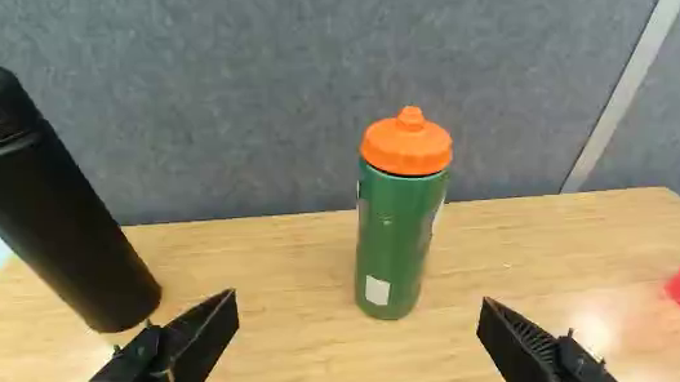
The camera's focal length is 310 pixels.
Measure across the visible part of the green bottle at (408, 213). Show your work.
Actual size ≈ 6.5 cm
Edges: (359, 210), (436, 215)
Size in the image = √((436 − 359)² + (215 − 210)²) = 77 px
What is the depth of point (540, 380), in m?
0.123
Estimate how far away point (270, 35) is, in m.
0.346
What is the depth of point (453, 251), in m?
0.430
